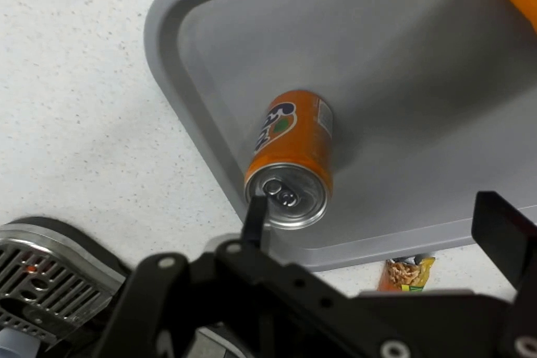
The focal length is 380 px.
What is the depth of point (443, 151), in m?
0.33
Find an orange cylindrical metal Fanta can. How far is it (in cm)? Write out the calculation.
Location: (294, 152)
Edge pixels: (255, 146), (331, 173)
Size in the image = sqrt((331 - 255)**2 + (173 - 146)**2) = 81 px
Physical size ~ 5.3 cm
Distance from the camera = focal length * physical size / size in the image = 380 * 5.3 / 81 = 24.9 cm
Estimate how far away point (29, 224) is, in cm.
40.1
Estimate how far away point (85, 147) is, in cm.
36.0
